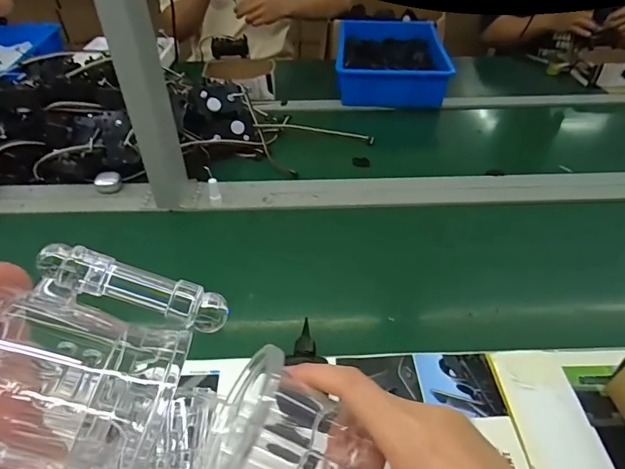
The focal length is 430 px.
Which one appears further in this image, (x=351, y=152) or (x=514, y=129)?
(x=514, y=129)

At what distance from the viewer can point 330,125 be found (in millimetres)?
1139

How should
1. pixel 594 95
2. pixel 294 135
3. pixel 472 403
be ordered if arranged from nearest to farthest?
pixel 472 403, pixel 294 135, pixel 594 95

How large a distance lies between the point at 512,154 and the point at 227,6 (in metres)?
1.085

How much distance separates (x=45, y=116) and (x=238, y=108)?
0.356 meters

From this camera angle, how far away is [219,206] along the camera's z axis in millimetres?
759

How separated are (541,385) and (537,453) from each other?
8.6 centimetres

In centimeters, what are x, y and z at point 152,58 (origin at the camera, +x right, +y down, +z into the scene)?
(-22.9, -25.2, 61.1)

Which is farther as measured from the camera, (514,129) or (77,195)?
(514,129)

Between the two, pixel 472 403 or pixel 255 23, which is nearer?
pixel 472 403

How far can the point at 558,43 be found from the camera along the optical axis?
1449 mm

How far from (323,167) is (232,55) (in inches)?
21.89

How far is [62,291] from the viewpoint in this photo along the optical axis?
0.686 feet

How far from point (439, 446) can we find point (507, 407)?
0.333m

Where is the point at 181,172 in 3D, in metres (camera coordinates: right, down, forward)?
(-0.236, -0.111, 0.768)

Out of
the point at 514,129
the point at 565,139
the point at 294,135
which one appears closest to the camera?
the point at 294,135

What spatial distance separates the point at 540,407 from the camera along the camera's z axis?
47.5cm

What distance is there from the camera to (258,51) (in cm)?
141.8

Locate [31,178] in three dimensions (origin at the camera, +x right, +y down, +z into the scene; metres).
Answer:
(-0.530, -0.105, 0.806)

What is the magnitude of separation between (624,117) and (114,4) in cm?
122.6

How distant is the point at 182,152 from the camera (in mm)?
762

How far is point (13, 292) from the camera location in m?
0.196

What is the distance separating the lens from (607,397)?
48.1cm
